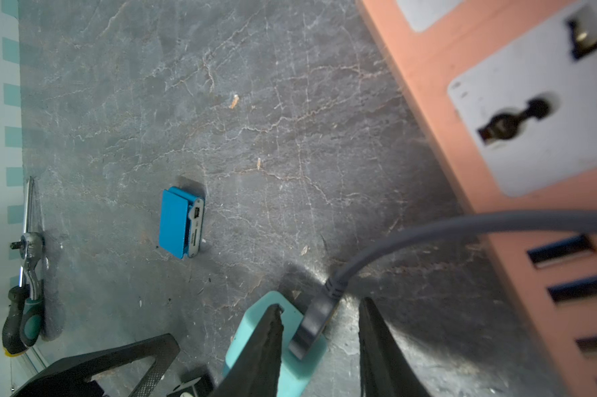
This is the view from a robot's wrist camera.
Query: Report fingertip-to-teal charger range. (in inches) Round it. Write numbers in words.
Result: One inch.
